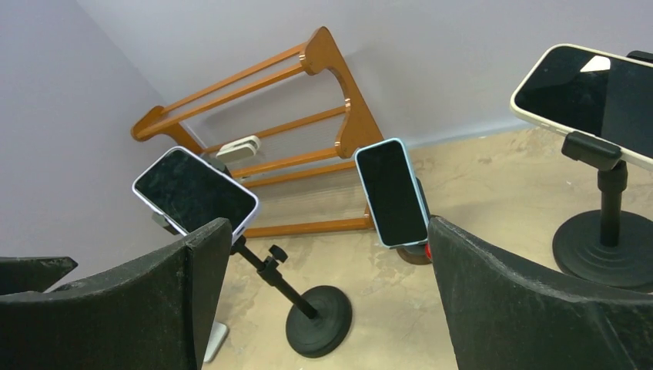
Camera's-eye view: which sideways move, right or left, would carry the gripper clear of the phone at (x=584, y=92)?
left

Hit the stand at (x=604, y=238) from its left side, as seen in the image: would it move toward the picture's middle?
no

